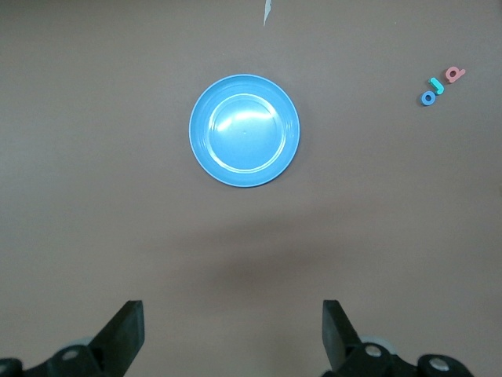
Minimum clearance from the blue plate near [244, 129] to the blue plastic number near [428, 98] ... 23 cm
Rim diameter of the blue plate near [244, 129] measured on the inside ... 18 cm
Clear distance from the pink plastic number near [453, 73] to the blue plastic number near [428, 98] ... 3 cm
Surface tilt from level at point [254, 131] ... 1 deg
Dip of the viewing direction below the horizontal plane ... 84 deg
